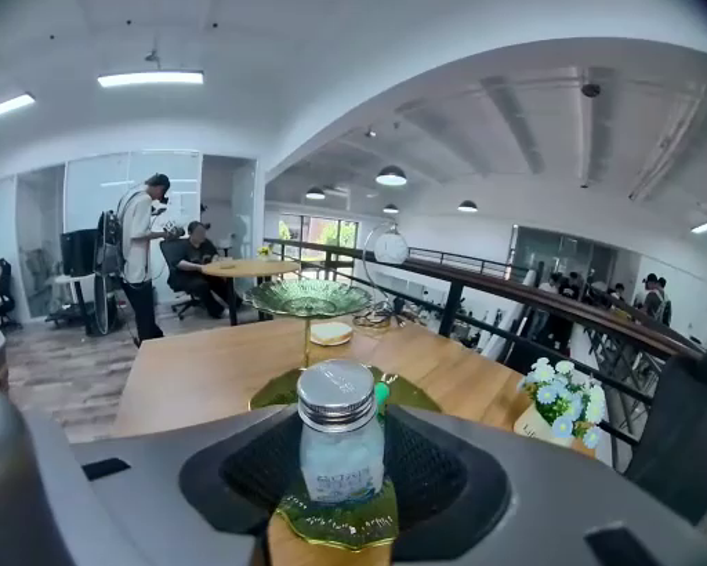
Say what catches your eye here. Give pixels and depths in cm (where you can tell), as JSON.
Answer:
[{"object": "silver-lidded jar", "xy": [340, 450], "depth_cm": 8.3}, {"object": "green dish", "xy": [329, 530]}, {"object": "counter", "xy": [203, 367], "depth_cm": 43.1}]

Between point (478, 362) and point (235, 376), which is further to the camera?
point (478, 362)

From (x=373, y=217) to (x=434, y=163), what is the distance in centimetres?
244.8

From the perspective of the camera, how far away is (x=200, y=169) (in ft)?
8.67

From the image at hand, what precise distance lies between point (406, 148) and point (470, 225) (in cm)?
257.6

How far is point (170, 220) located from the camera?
254.0 centimetres

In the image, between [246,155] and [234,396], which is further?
[246,155]

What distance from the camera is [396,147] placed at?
4.18m

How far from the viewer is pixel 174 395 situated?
0.32 meters

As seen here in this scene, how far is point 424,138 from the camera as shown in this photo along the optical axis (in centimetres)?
375.6

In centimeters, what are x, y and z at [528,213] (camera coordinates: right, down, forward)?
(418.1, -175.5, 419.0)

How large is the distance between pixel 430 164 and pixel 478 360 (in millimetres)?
5449

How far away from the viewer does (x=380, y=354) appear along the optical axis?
0.61m

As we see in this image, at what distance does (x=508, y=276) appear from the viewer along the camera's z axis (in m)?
4.78

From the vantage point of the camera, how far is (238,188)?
11.498 feet

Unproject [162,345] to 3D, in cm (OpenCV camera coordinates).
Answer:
(-58.0, 17.8, 47.5)

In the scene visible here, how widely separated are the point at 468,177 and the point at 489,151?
4.206 ft

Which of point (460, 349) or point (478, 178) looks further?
point (478, 178)
